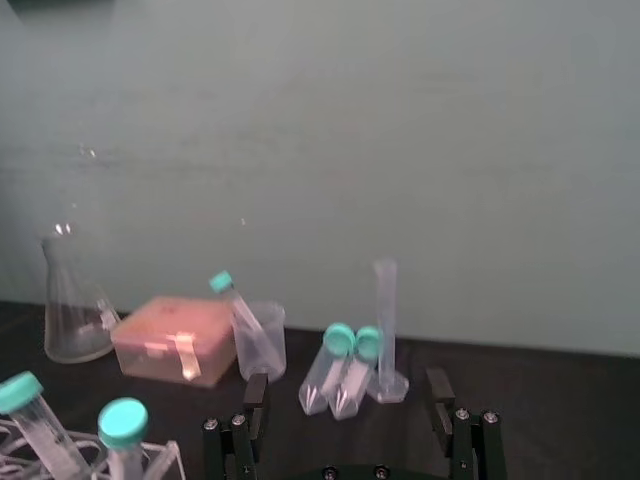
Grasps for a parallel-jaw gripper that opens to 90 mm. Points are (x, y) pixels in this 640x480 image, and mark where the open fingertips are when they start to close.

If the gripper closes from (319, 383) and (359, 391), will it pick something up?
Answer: No

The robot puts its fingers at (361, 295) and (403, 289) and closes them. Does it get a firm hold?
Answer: Yes

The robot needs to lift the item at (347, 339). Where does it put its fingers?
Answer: [[362, 296], [406, 300]]

